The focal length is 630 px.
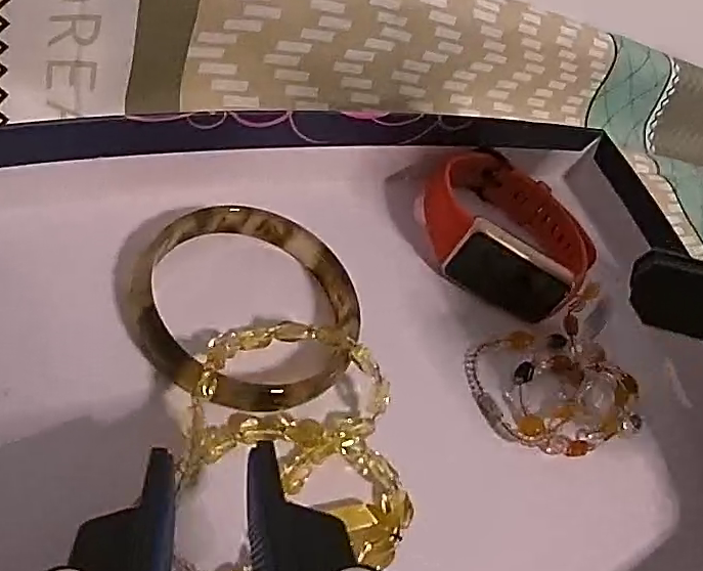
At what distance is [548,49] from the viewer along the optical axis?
323mm

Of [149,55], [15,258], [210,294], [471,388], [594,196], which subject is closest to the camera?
[15,258]

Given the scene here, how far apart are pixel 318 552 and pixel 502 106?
303 millimetres

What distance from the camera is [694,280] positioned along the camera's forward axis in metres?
0.16

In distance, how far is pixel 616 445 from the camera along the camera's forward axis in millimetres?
205

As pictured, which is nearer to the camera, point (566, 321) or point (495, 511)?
point (495, 511)

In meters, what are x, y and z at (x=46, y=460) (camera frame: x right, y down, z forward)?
(-0.066, 0.039, 0.122)

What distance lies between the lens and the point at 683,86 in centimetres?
42.4

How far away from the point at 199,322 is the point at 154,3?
4.83 inches

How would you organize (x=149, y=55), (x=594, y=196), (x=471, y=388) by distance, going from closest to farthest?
(x=471, y=388) < (x=149, y=55) < (x=594, y=196)

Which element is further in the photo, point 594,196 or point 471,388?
point 594,196

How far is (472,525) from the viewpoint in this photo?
16.2 cm

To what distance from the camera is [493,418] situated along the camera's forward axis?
0.605 feet

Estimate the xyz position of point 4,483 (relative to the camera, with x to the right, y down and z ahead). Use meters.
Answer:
(-0.073, 0.043, 0.115)

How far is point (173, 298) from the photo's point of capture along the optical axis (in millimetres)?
159

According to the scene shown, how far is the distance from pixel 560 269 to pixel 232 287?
0.11 metres

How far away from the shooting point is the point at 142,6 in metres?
0.20

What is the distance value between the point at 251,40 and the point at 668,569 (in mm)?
251

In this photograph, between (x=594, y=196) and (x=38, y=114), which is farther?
(x=594, y=196)

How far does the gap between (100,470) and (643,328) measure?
0.22m

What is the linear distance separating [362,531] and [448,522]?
28 mm

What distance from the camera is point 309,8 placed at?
23.5 cm

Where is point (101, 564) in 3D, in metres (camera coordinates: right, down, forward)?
(-0.034, 0.040, 0.078)
